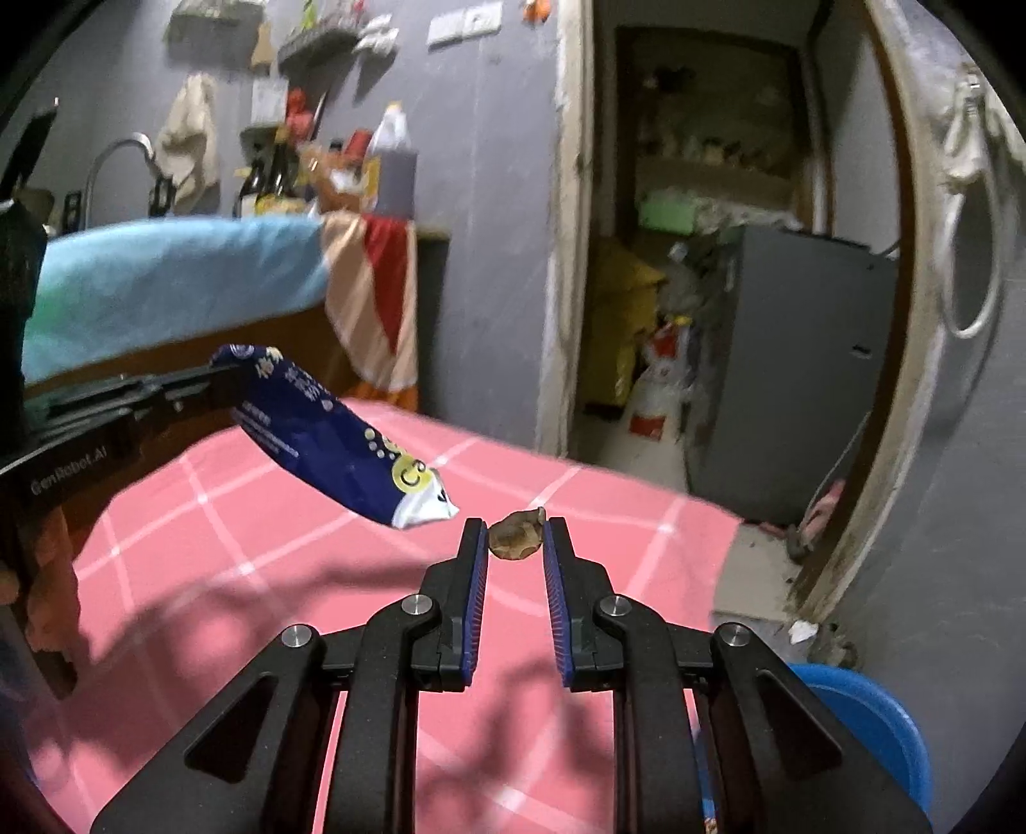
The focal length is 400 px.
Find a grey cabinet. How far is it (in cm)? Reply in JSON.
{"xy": [789, 379], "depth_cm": 82.8}
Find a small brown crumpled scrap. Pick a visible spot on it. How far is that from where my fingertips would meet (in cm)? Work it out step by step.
Where the fingertips would meet: at (512, 537), depth ≈ 12.9 cm
Small brown crumpled scrap: at (517, 536), depth ≈ 12.4 cm
Ahead = object depth - fingertip depth = 12.4 - 12.9 = -0.5 cm
Right of the fingertips ≈ 0.2 cm
Down from the fingertips ≈ -0.2 cm
Straight-line distance = √(ahead² + right² + down²) = √((-0.5)² + 0.2² + (-0.2)²) = 0.6 cm
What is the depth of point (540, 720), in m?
0.139
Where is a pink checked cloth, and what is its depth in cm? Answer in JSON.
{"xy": [257, 565], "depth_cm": 21.8}
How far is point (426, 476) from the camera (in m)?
0.201
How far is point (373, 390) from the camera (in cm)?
60.9
